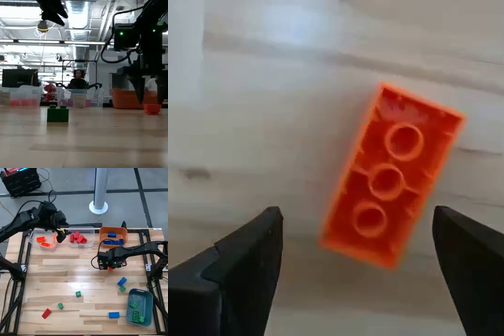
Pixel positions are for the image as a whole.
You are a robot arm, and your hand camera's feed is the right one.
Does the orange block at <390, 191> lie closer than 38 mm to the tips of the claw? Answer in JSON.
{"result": true}

